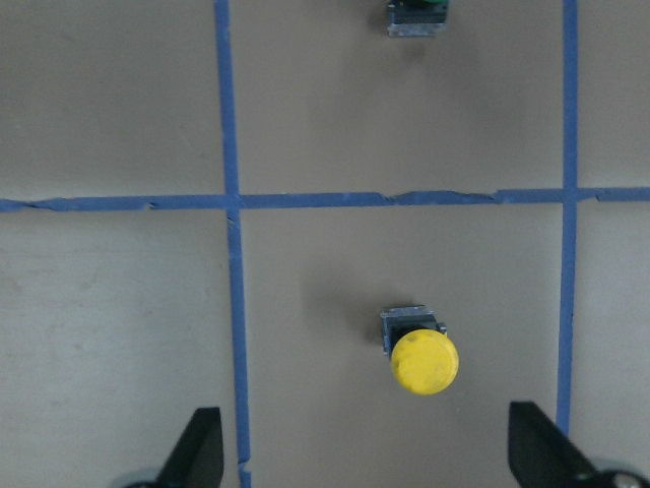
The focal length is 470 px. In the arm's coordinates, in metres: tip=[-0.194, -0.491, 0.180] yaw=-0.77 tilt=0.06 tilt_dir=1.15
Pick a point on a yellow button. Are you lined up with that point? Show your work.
Yellow button: pixel (425, 356)
Spot straight below the gripper: (349, 315)
Offset right in the picture ~ 0.039 m
Offset up in the picture ~ -0.007 m
Picture right, in the arm's axes = (cos(yaw), sin(yaw)) = (cos(-0.77), sin(-0.77)) = (0.718, -0.696)
Picture up, in the arm's axes = (-sin(yaw), cos(yaw)) = (0.696, 0.718)
Move = offset right * picture right + offset up * picture up = 0.039 * (0.718, -0.696) + (-0.007) * (0.696, 0.718) = (0.023, -0.032) m
New position = tip + move = (-0.194, -0.491) + (0.023, -0.032) = (-0.171, -0.523) m
Distance to move = sqrt(0.023**2 + (-0.032)**2) = 0.039 m
Lined up (within 0.02 m)? 0.039 >= 0.02, so no
